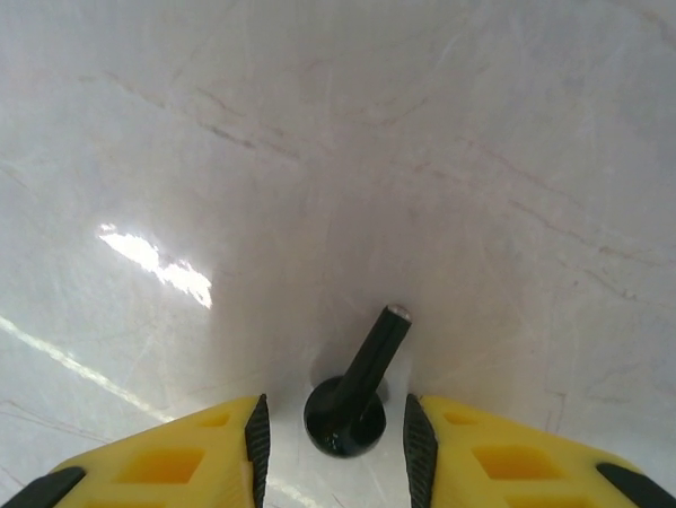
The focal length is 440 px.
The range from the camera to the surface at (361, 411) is 9 centimeters.
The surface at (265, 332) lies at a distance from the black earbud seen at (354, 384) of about 2 centimeters.
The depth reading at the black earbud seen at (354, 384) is 8 centimeters.
